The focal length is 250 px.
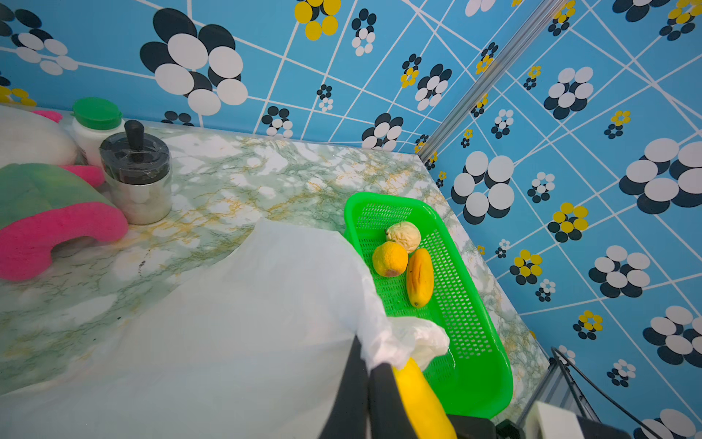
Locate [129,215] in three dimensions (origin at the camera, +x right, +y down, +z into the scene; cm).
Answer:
(-31.9, 1.5, 33.1)

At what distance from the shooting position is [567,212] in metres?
0.645

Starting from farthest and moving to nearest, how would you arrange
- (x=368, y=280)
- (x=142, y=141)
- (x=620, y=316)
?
(x=620, y=316) > (x=142, y=141) > (x=368, y=280)

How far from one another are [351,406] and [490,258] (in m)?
0.846

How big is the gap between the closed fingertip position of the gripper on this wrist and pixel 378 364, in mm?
21

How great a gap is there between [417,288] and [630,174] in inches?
21.24

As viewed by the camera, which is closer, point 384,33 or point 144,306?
point 144,306

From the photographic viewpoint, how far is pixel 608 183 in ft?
1.908

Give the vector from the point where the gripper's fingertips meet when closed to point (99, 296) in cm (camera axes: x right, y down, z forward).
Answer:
(-31.3, 5.2, 19.5)

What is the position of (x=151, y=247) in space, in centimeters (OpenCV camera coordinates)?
(-29.9, 5.7, 34.1)

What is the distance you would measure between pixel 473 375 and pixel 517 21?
2.654 feet

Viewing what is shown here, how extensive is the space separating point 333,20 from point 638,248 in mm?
797

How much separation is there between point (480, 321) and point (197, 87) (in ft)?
2.235

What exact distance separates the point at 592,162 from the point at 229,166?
83.0 cm

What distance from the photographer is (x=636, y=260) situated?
0.551 metres

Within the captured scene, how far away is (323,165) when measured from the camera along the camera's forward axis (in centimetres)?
62.1

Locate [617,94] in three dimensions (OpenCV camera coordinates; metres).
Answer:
(0.580, -0.234, 0.566)

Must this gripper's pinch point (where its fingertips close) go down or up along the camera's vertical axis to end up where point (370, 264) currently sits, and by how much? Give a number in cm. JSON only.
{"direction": "down", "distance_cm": 7.0}

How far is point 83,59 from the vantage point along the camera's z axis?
368 mm

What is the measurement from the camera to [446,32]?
599 millimetres

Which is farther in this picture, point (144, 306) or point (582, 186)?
point (582, 186)

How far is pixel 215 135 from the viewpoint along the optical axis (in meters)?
0.504

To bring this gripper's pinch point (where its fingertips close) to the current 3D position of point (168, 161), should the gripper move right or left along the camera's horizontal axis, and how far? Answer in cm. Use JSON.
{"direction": "left", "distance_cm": 25.2}

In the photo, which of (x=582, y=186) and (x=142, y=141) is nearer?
(x=142, y=141)

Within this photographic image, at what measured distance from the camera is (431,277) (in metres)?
0.521

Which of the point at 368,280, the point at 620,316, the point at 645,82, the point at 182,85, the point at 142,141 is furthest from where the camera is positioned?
the point at 620,316

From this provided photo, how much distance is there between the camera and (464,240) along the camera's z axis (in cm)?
75.5
